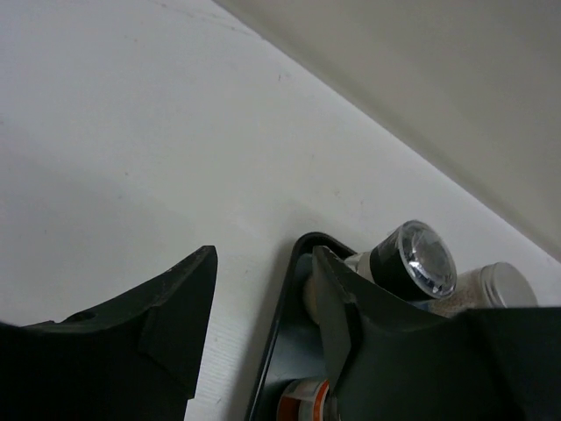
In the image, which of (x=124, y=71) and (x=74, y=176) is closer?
(x=74, y=176)

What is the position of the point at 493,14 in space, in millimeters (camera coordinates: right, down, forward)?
(293, -268, 451)

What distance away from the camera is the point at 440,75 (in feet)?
1.737

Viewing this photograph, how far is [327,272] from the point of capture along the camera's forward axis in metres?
0.108

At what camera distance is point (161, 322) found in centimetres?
8.0

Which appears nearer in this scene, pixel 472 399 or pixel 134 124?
pixel 472 399

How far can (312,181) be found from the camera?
1.416ft

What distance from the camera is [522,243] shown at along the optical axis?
2.264 feet

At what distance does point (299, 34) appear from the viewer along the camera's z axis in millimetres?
536

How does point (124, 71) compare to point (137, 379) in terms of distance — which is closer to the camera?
point (137, 379)

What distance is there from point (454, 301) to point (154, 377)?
0.267 m

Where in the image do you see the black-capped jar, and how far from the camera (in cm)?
[412,260], 24.6 cm

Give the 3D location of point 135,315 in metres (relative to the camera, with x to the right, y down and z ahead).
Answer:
(-0.030, 0.021, 0.073)

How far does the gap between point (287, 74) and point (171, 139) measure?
0.244 meters

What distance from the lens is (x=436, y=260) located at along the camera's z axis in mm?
259

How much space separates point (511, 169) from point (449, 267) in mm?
487

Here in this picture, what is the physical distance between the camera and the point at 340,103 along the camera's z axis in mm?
554

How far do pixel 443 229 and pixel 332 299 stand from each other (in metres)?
0.520

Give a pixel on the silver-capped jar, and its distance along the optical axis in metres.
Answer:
(500, 285), 0.259 metres
